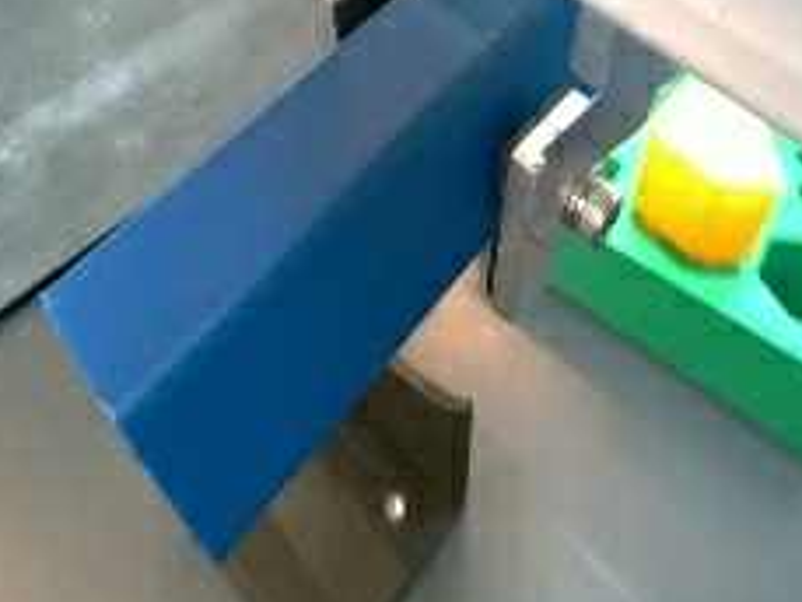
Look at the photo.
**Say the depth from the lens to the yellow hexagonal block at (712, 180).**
I'd say 266 mm.

